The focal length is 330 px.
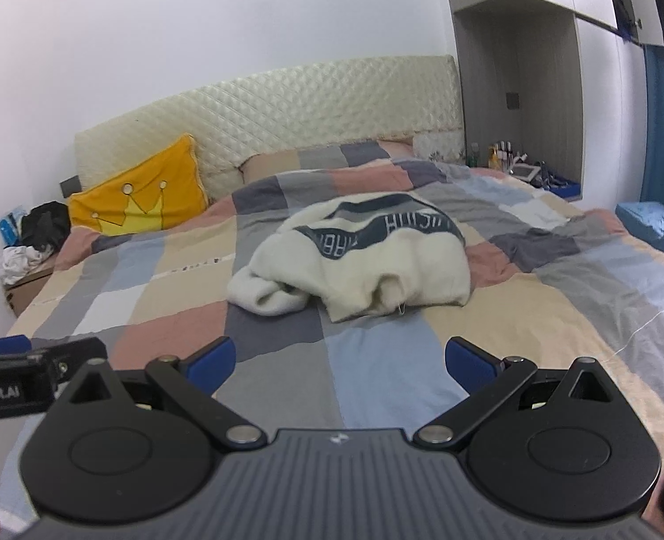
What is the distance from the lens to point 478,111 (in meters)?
1.305

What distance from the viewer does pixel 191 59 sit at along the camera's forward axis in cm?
109.6

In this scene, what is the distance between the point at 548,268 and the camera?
1.667 ft

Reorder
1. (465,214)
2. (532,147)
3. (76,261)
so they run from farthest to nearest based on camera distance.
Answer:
(532,147)
(76,261)
(465,214)

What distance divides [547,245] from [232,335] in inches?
24.43

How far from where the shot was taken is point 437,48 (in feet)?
3.991

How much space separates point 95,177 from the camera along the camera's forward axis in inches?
44.26

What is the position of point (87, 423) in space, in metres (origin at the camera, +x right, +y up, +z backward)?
(-0.053, -0.033, -0.050)

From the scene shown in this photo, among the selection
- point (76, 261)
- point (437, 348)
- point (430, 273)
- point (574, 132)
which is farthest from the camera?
point (574, 132)

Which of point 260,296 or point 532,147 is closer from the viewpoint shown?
point 260,296

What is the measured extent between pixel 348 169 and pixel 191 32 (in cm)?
95.2

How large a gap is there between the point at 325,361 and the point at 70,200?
1.331m

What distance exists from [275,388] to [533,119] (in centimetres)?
164.4

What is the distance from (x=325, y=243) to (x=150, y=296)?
0.413 m

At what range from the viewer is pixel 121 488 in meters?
0.037

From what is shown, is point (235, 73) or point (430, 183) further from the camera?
point (235, 73)

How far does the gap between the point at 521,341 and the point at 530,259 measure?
234mm

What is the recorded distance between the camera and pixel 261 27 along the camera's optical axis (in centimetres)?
108.6

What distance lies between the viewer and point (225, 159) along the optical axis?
121.5 centimetres

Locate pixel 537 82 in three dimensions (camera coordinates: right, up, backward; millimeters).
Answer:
(972, 881, -1144)

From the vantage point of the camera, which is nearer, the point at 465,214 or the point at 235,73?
the point at 465,214

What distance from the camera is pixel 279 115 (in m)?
1.188

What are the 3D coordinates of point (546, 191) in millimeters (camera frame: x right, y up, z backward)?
(652, 234, -826)
